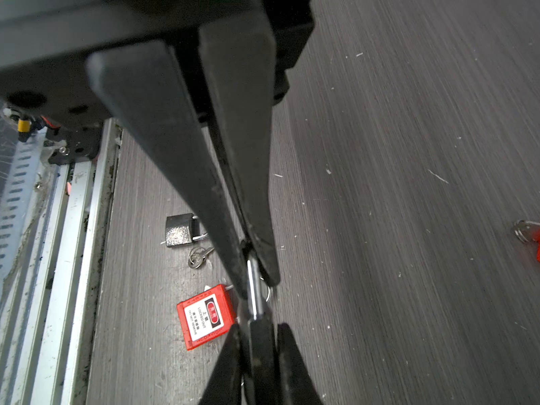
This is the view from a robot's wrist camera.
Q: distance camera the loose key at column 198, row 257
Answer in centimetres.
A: 23.6cm
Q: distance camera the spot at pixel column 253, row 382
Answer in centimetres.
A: 6.5cm
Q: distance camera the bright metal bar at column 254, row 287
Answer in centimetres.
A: 7.9cm
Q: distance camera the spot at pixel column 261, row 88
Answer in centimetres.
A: 6.3cm
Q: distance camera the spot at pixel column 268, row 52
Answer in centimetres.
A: 6.2cm
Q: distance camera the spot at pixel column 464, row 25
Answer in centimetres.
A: 33.1cm
